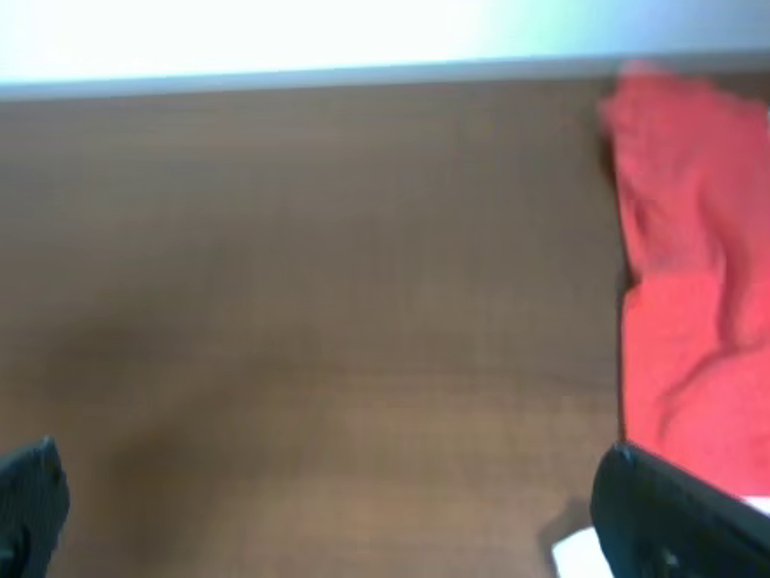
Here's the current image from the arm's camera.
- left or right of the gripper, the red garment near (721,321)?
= right
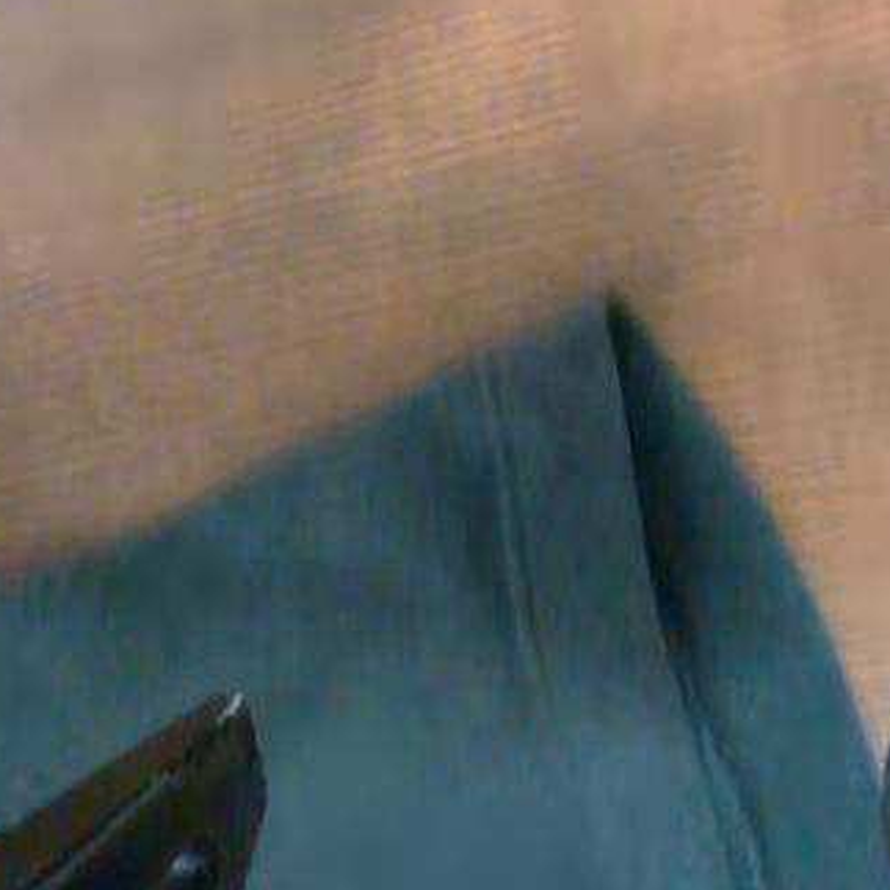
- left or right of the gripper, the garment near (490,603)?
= left
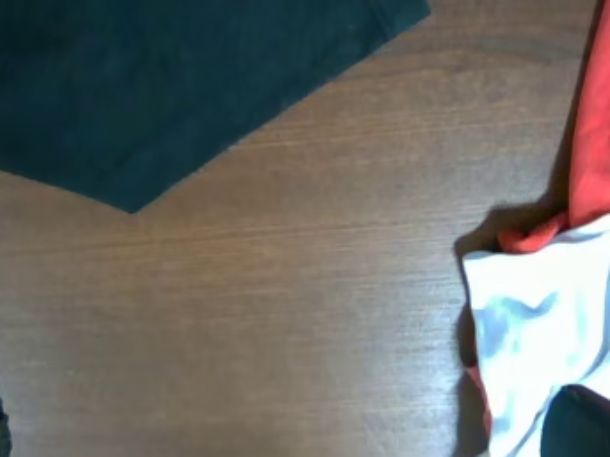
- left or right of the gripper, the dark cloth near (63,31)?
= left
